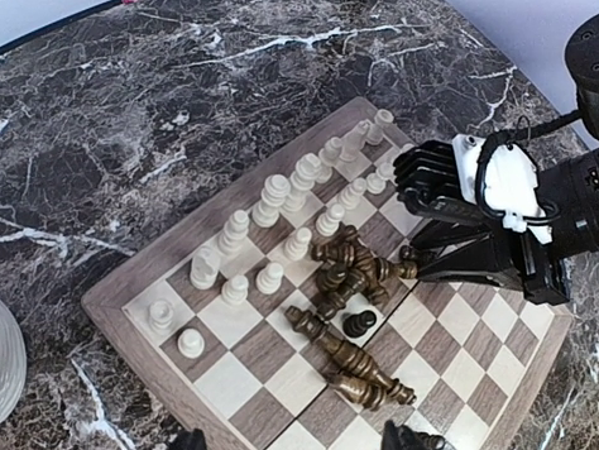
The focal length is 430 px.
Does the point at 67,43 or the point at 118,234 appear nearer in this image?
the point at 118,234

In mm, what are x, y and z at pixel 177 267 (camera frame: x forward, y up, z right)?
(268, -27, -77)

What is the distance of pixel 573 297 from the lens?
1.258 feet

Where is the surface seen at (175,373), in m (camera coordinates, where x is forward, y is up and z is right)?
(0.240, -0.088, -0.073)

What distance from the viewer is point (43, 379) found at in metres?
0.23

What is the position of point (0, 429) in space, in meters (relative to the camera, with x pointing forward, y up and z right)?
(0.212, -0.133, -0.191)

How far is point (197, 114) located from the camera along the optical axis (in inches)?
13.84

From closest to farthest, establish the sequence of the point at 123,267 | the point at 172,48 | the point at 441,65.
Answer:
the point at 123,267 < the point at 172,48 < the point at 441,65

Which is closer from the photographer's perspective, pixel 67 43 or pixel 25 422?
pixel 25 422

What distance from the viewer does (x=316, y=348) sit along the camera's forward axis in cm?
27.0

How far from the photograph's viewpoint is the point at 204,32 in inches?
15.60

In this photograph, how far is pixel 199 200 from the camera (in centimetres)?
31.9

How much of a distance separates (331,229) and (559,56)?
48.3 centimetres

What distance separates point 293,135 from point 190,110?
0.300ft

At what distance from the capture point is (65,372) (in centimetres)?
24.2

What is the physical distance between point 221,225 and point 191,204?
0.04m

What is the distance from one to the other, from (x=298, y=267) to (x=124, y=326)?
120mm

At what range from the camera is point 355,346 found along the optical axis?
26.0cm

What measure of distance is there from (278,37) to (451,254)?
0.29 m

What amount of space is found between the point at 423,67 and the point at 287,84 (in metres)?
0.18

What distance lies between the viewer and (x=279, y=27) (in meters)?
0.43

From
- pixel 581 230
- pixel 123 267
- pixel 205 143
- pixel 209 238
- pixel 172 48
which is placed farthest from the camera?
pixel 172 48

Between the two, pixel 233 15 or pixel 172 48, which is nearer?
pixel 172 48
